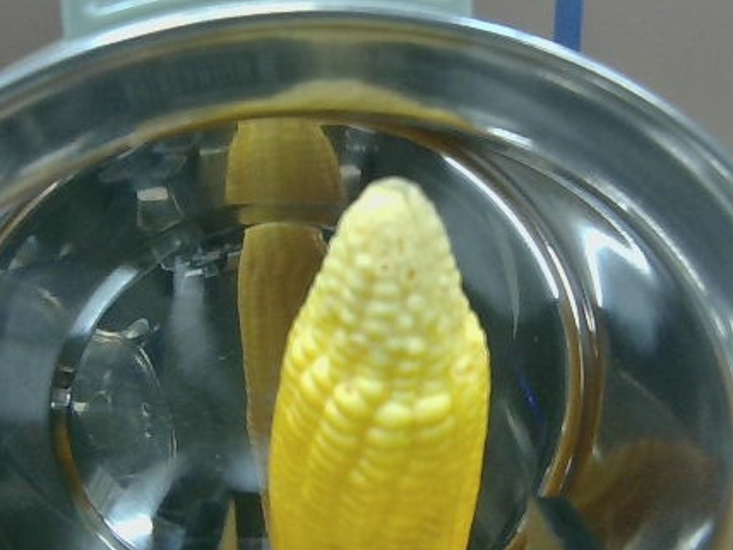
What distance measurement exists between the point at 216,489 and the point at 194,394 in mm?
34

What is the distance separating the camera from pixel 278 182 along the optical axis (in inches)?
7.74

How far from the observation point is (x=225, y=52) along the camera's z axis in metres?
0.126

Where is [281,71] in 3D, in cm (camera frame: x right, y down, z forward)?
(-1.4, -3.4, 13.0)

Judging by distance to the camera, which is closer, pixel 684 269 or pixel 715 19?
pixel 684 269

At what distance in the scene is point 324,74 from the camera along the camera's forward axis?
0.132 meters

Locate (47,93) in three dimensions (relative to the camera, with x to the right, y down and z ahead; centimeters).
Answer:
(-5.0, -2.8, 12.1)

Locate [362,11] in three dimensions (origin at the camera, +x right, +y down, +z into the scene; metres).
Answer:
(-0.001, -0.042, 0.126)

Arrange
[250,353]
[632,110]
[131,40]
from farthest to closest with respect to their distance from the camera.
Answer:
[250,353]
[632,110]
[131,40]

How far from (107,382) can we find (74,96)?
13.7 centimetres

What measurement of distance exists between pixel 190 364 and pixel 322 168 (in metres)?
0.084

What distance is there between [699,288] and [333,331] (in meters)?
0.082

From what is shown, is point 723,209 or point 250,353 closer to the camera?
point 723,209

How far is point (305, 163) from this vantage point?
193 millimetres

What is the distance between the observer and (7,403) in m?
0.228

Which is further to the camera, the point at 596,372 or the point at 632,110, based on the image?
the point at 596,372

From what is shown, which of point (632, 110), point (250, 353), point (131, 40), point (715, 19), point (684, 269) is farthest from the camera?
point (715, 19)

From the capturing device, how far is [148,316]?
234 millimetres

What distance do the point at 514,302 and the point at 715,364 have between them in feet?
0.209

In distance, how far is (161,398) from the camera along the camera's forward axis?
0.245 metres

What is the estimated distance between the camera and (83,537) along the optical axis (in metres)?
0.249

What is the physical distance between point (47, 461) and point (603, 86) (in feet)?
0.638

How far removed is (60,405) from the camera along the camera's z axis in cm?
23.8
